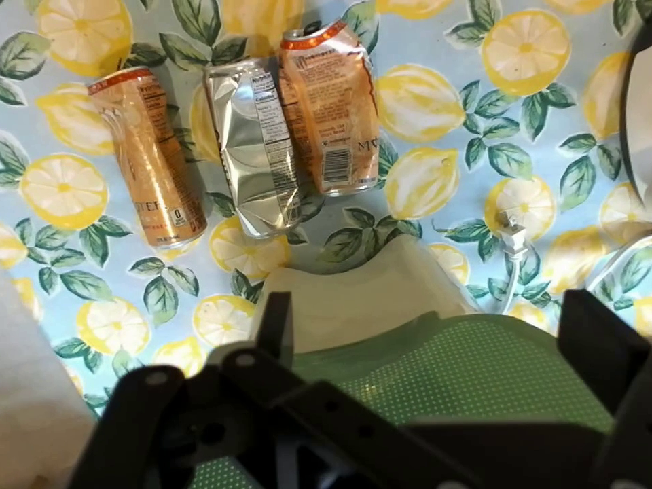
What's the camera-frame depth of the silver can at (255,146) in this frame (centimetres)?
It's roughly 43.9 centimetres from the lens.

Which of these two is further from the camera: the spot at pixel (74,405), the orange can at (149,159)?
The spot at pixel (74,405) sits farther back.

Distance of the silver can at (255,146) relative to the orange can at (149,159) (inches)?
It's about 3.5 inches.

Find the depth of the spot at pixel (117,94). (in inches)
It's roughly 16.0 inches from the lens.

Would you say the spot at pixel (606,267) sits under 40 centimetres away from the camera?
No.

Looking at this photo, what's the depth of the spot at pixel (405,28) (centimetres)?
Roughly 44.9 centimetres from the viewpoint.

